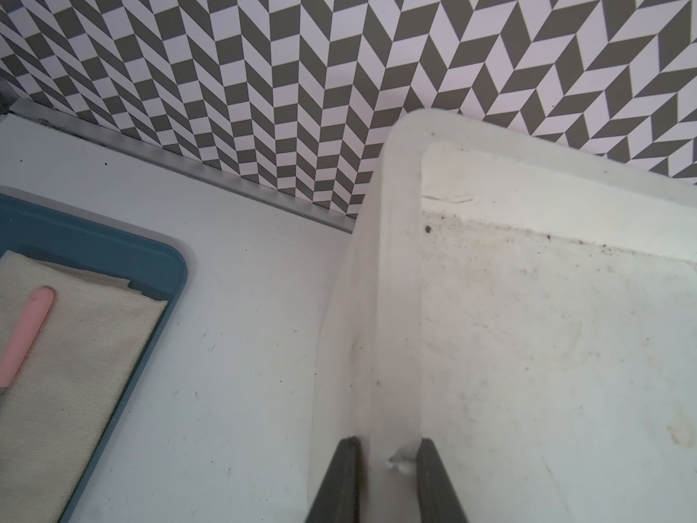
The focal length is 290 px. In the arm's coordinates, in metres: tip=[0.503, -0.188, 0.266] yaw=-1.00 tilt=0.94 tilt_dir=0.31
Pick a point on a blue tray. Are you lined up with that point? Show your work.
Blue tray: pixel (70, 231)
Going straight down, the gripper lands at: (376, 445)
Gap right in the picture ≈ -0.254 m
Gap up in the picture ≈ 0.181 m
Picture right, in the arm's axes = (cos(yaw), sin(yaw)) = (cos(-1.00), sin(-1.00)) = (0.540, -0.841)
Picture up, in the arm's axes = (-sin(yaw), cos(yaw)) = (0.841, 0.540)
Move = gap right × picture right + gap up × picture up = -0.254 × (0.540, -0.841) + 0.181 × (0.841, 0.540) = (0.015, 0.311) m
New position = tip + move = (0.503, -0.188) + (0.015, 0.311) = (0.518, 0.123) m
Length of the move = √(0.015² + 0.311²) = 0.311 m
Lined up (within 0.02 m)? 0.311 ≥ 0.02, so no
